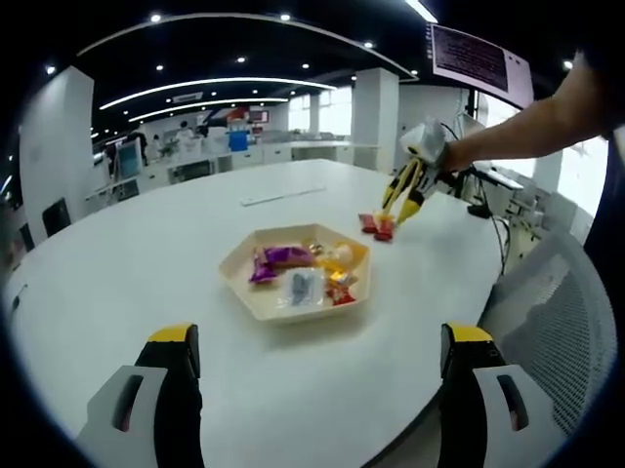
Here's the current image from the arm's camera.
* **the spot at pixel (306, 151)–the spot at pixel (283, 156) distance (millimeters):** 972
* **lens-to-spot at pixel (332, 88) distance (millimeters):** 4775
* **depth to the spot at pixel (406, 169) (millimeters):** 366
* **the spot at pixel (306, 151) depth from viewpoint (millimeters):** 3340
